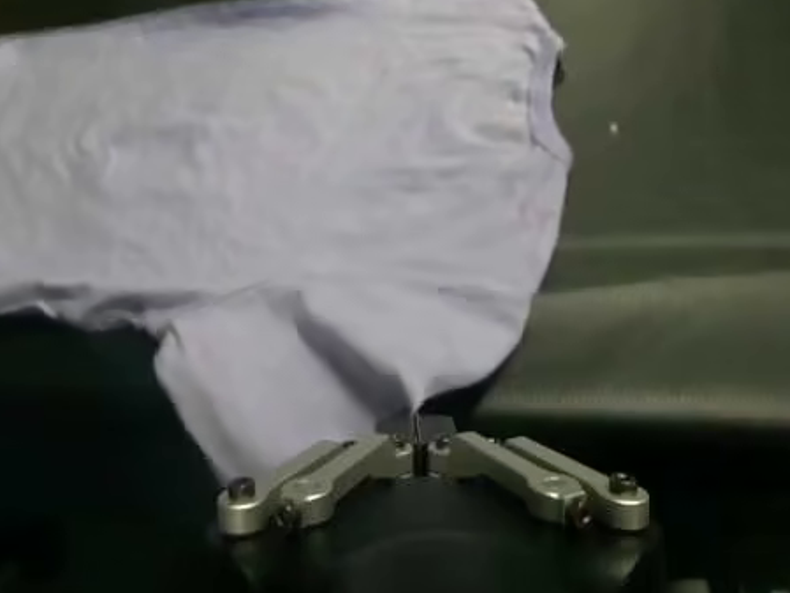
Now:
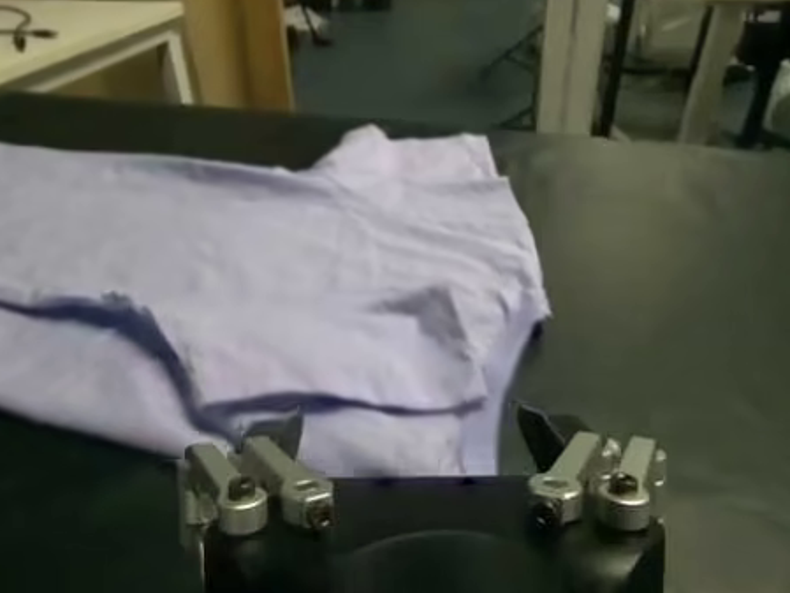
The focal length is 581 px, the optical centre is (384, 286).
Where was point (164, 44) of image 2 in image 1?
out of view
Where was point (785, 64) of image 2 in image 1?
out of view
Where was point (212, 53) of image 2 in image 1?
out of view
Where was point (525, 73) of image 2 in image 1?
out of view
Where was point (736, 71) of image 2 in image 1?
out of view
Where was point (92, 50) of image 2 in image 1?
out of view
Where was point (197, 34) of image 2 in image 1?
out of view
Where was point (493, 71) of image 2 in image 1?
out of view
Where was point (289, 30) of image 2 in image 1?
out of view
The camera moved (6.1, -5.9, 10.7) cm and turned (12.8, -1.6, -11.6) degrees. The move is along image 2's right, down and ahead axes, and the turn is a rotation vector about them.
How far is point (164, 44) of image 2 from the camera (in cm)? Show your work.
Match in image 1: out of view, so can't triangulate
Depth ≈ 123.5 cm
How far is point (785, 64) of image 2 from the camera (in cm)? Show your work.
Match in image 1: out of view, so can't triangulate
Depth ≈ 238.4 cm
